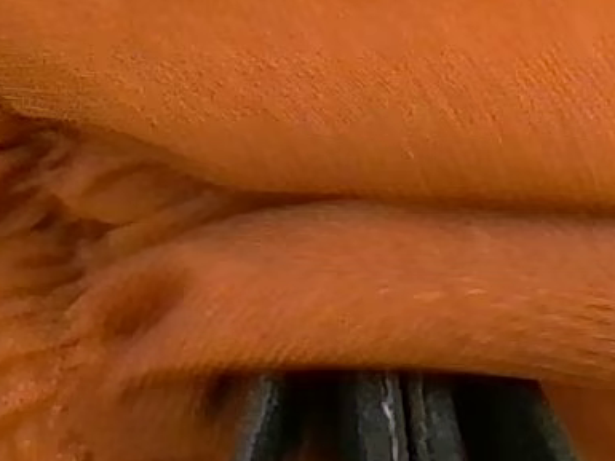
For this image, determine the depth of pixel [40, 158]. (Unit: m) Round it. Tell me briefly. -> 0.14 meters or so.
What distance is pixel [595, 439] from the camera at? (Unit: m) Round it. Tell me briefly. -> Roughly 0.13 meters.
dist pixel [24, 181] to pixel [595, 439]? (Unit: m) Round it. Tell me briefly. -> Looks like 0.08 meters.
